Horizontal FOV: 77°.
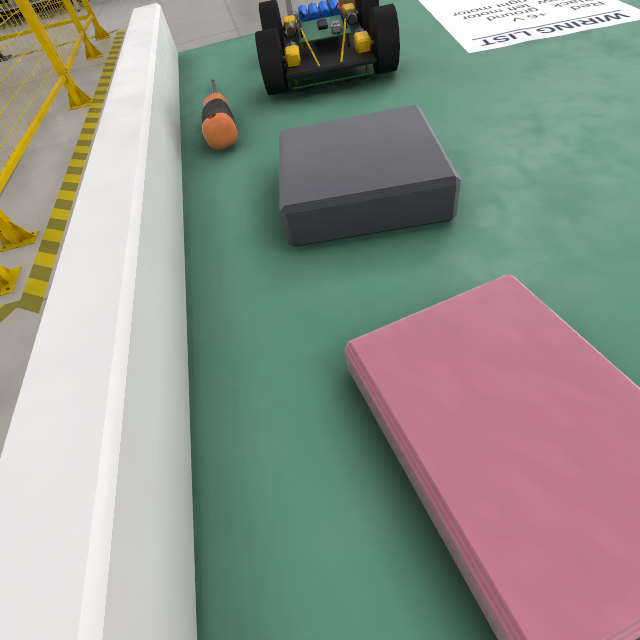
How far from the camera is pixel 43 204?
2.105 meters

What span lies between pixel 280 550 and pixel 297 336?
0.112 m

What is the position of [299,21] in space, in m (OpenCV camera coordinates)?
(-0.025, -0.362, 0.489)

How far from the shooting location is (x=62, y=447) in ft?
0.438

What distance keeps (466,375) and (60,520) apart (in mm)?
156

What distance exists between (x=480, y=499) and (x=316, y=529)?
0.225 ft

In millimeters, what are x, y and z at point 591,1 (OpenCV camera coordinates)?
(351, -411, 521)

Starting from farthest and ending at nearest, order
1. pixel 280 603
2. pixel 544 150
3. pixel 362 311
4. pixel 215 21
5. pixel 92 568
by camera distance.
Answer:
pixel 215 21 → pixel 544 150 → pixel 362 311 → pixel 280 603 → pixel 92 568

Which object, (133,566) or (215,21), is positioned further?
(215,21)

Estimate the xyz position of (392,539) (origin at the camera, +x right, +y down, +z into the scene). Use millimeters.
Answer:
(29, 89, 164)

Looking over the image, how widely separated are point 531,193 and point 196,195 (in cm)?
27.3

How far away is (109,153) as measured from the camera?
0.913ft

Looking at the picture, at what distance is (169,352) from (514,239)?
0.223 meters

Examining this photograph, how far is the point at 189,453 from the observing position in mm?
195

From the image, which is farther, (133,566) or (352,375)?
(352,375)

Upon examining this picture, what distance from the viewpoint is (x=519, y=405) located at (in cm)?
16.5

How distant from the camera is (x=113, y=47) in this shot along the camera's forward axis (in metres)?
4.000

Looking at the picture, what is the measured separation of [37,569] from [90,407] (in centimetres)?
4.9

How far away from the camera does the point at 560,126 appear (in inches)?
13.47

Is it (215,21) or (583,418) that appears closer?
(583,418)

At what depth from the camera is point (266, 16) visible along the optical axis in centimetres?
51.7

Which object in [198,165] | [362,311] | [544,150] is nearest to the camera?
[362,311]

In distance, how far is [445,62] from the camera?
1.533ft
